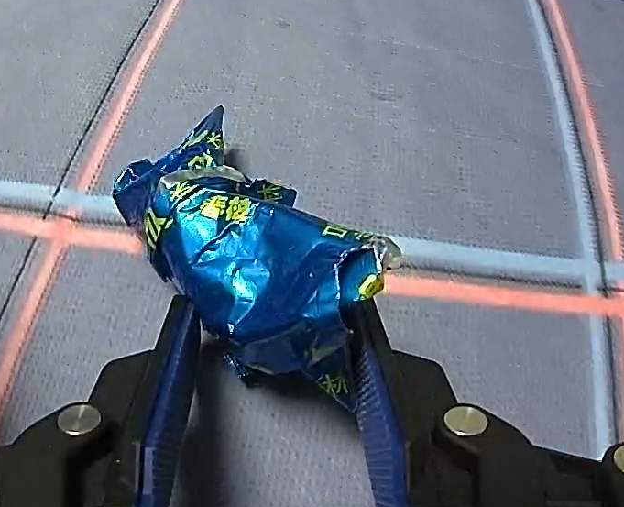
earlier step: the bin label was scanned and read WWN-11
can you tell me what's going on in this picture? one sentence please a black and blue gripper is closed around a shiny crumpled wrapper with yellow writing, above a grey cloth with red and light blue lines.
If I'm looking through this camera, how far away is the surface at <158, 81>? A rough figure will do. 18 cm from the camera.
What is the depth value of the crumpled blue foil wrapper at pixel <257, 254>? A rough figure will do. Close to 10 cm.
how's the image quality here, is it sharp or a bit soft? a bit soft and grainy
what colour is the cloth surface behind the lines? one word grey
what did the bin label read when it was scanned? it read WWN-11
